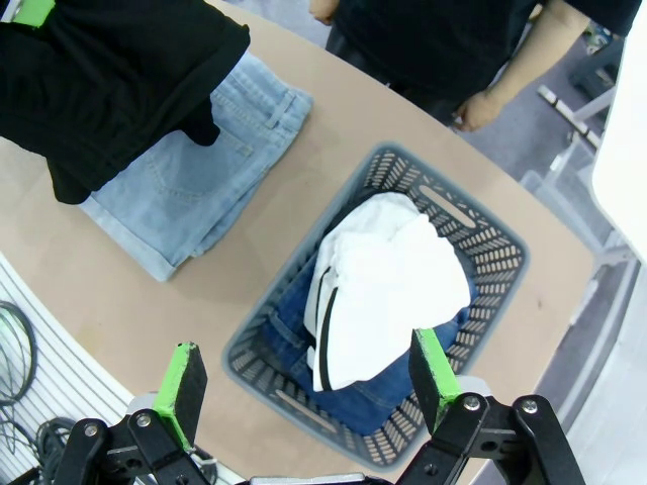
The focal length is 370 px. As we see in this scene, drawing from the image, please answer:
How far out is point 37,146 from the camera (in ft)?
0.668

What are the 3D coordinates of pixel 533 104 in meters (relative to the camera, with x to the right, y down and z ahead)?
(1.082, -0.756, 1.567)

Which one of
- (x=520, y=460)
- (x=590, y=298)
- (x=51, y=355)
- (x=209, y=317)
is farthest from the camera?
(x=590, y=298)

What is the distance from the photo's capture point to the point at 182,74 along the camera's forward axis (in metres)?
0.228

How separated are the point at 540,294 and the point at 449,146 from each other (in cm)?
27.3

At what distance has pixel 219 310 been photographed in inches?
18.62

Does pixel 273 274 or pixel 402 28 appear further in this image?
pixel 402 28

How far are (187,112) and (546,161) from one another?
5.807 feet

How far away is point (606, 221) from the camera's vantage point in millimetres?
1507

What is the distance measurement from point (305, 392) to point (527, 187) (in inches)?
52.12

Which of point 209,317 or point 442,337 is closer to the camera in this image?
point 442,337

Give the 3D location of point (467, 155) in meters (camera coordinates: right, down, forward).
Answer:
(0.224, -0.149, 0.525)

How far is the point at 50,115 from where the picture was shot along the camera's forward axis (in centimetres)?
18.8

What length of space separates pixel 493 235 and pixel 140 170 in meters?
0.479

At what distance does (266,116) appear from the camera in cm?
47.9

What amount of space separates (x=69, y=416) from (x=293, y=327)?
0.556 meters

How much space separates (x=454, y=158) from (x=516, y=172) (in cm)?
120.7

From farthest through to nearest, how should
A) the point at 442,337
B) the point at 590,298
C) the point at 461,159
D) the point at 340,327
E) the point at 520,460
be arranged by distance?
the point at 590,298 > the point at 461,159 > the point at 442,337 > the point at 340,327 > the point at 520,460

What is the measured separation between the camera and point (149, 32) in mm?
190

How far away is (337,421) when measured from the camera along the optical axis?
1.352ft

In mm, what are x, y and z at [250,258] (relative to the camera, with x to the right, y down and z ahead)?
(-97, 9, 485)

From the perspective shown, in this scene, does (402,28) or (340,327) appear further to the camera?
(402,28)

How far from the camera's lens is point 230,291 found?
0.477 meters
